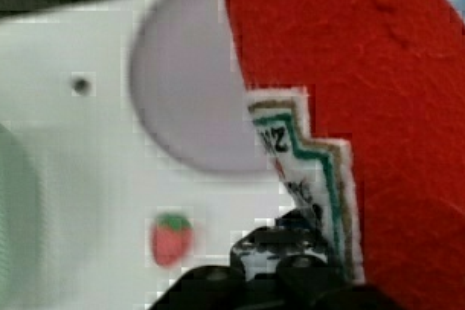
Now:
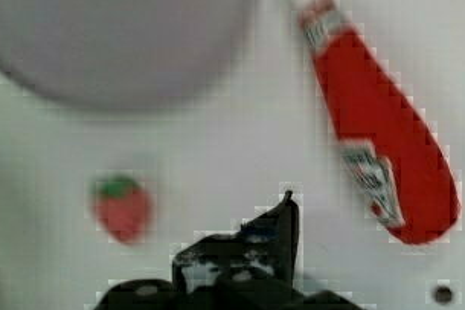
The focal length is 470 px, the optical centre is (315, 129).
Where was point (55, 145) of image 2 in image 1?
out of view
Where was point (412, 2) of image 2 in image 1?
out of view
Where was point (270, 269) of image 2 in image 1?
on the gripper
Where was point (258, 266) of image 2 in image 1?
on the gripper
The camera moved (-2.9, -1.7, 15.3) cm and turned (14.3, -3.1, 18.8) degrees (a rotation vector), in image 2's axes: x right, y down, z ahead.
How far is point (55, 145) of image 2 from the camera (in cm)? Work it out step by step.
Match in image 1: out of view, so can't triangulate
Depth by eye ≈ 36.7 cm
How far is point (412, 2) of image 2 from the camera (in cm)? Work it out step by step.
Match in image 1: out of view, so can't triangulate
Depth by eye ≈ 35.2 cm
